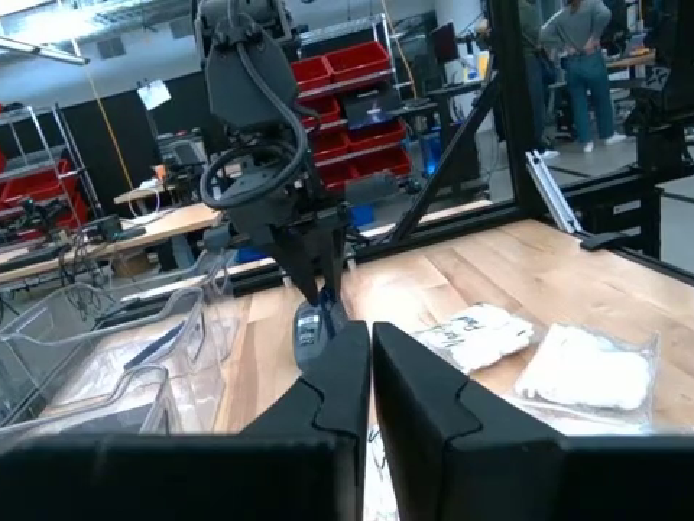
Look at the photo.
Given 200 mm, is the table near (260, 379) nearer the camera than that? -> No.
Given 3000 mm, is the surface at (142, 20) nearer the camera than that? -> No.
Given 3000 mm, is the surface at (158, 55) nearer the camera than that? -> No.
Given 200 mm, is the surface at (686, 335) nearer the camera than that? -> No.
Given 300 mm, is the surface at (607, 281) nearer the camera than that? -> No.
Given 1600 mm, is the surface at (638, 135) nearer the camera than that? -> Yes.
